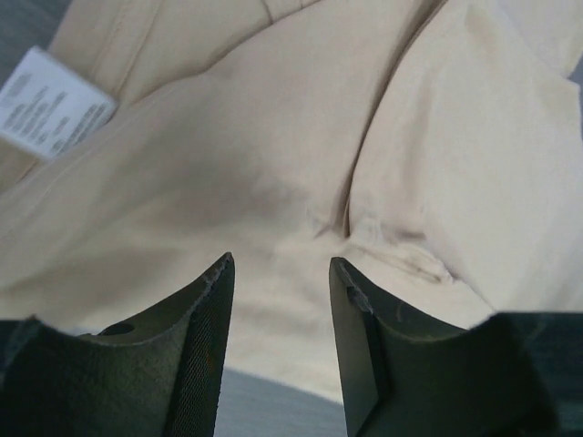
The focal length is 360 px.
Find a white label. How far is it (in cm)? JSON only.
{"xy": [51, 108], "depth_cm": 12.9}
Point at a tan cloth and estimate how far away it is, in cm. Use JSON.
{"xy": [276, 152], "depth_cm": 17.8}
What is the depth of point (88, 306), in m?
0.16
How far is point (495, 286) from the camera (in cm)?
32.8
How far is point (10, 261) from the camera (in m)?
0.14
